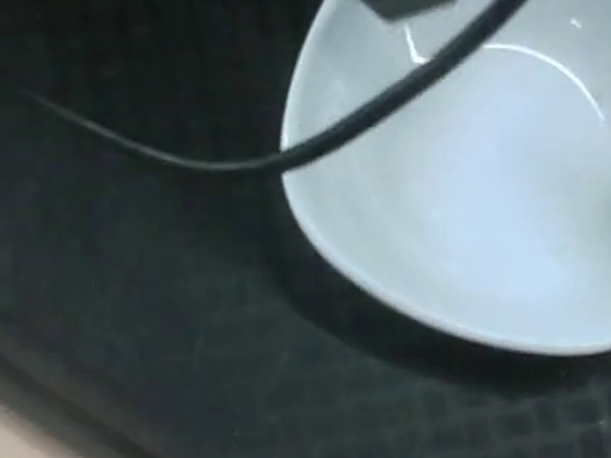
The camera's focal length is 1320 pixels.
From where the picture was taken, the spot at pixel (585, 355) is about 38.6 cm away.
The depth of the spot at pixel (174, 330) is 38.1 cm.
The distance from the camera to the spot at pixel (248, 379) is 37.9 cm.
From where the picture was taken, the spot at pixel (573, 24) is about 38.8 cm away.
